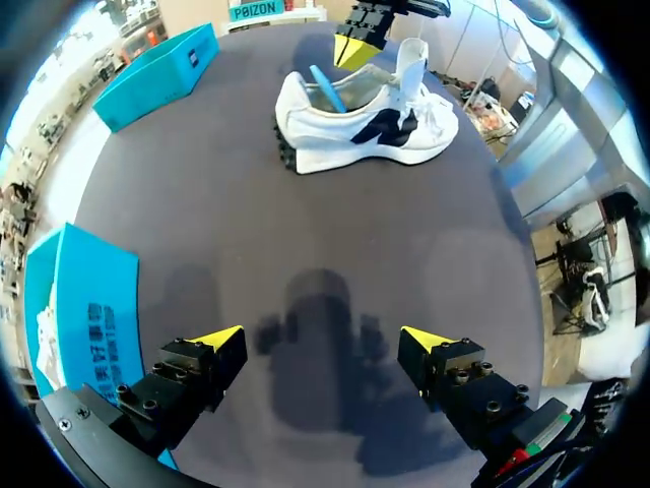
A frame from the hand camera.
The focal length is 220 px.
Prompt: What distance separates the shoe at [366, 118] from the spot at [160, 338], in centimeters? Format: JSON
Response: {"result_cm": 35.7}

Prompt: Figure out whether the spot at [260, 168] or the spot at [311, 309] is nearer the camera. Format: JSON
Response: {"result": "spot at [311, 309]"}

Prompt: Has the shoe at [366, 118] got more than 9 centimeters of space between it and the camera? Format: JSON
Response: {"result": true}

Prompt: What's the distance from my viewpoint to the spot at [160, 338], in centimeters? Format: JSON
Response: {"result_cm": 19.6}

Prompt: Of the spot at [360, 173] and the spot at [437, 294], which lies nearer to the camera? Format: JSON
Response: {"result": "spot at [437, 294]"}

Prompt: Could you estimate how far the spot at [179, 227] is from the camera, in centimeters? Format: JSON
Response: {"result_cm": 24.1}

